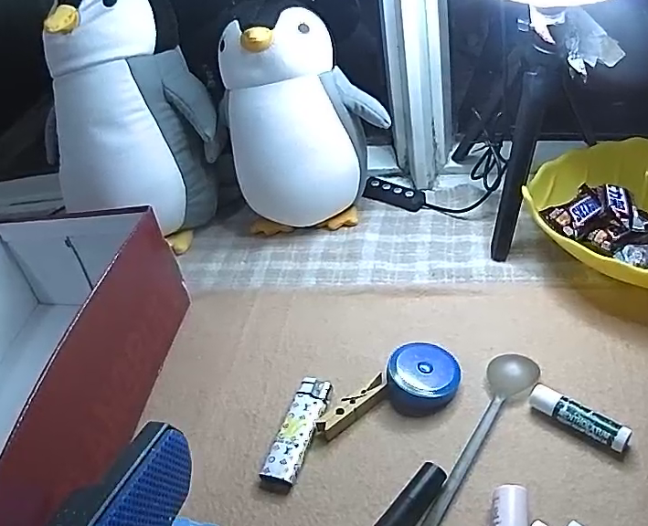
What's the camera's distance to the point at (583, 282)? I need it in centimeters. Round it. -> approx. 42 cm
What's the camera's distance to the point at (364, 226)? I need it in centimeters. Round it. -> approx. 53 cm
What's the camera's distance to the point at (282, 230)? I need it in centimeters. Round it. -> approx. 55 cm
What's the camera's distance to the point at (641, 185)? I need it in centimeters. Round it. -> approx. 48 cm
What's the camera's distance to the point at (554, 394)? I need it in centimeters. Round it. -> approx. 33 cm
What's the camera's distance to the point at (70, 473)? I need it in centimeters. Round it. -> approx. 30 cm
